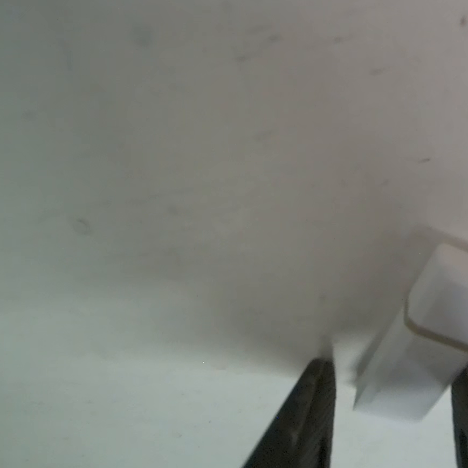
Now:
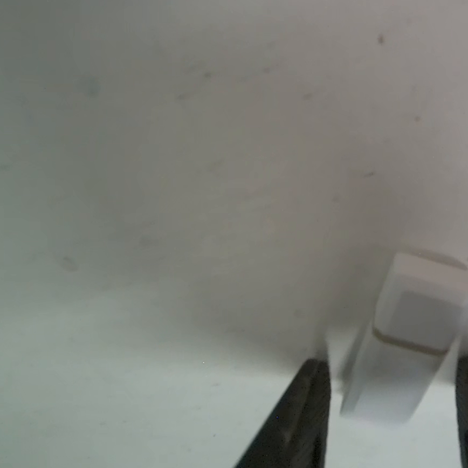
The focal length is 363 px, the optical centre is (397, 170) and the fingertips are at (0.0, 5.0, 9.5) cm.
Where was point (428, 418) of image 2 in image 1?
[440, 416]
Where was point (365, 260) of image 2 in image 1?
[403, 250]
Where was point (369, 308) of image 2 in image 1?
[400, 300]
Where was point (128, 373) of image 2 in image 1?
[123, 352]
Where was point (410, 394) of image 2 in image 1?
[433, 390]
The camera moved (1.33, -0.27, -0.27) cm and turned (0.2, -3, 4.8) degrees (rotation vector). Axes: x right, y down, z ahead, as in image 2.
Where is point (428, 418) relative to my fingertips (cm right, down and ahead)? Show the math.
In image 1: (440, 416)
Lens distortion: small
With the camera's turn undone = (440, 416) rotated by (-0.2, 3, -4.8) degrees = (480, 415)
Disparity in x = 480 - 428 = 52 px
Pixels from centre = 480 - 397 = 83 px
Depth = (focal length * move right - pixels from centre * move ahead) / disparity = (363 * 1.33 - 83 * (-0.27)) / 52 = (482.79 - (-22.41)) / 52 = 505.2 / 52 = 9.7 cm
Right of the camera ≈ 0.8 cm
Down from the camera ≈ 6.2 cm
Offset = (right, down, depth) - fingertips = (0.8, 6.2, 9.7) - (0.0, 5.0, 9.5) = (0.8, 1.2, 0.2) cm
Between the fingers? maybe
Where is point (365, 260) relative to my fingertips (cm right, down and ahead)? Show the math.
In image 1: (403, 250)
Lens distortion: small
With the camera's turn undone = (403, 250) rotated by (-0.2, 3, -4.8) degrees = (429, 250)
Disparity in x = 429 - 365 = 64 px
Pixels from centre = 429 - 397 = 32 px
Depth = (focal length * move right - pixels from centre * move ahead) / disparity = (363 * 1.33 - 32 * (-0.27)) / 64 = (482.79 - (-8.64)) / 64 = 491.43 / 64 = 7.7 cm
Right of the camera = (x - centre x) * depth / focal length = (365 - 397) * 7.7 / 363 = -0.7 cm
Down from the camera = (y - centre y) * depth / focal length = (260 - 170) * 7.7 / 363 = 1.9 cm
Offset = (right, down, depth) - fingertips = (-0.7, 1.9, 7.7) - (0.0, 5.0, 9.5) = (-0.7, -3.1, -1.8) cm
Between the fingers? no
